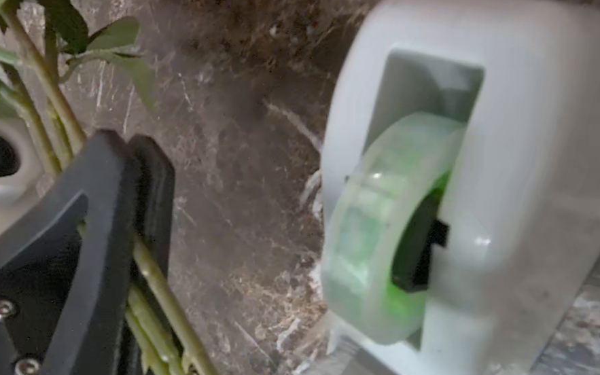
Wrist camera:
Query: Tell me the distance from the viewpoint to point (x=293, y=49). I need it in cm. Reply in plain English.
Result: Measured from the camera, point (x=293, y=49) is 19.9 cm away.
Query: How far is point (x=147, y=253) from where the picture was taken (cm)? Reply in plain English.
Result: Along the camera's viewing axis, point (x=147, y=253) is 11.3 cm out.
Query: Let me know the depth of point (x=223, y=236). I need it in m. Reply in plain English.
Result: The distance from the camera to point (x=223, y=236) is 0.245 m.
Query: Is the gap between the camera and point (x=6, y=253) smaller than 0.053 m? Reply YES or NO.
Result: NO
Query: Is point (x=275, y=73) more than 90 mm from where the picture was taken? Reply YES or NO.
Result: YES
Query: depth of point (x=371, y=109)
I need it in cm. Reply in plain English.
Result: The depth of point (x=371, y=109) is 11.1 cm.
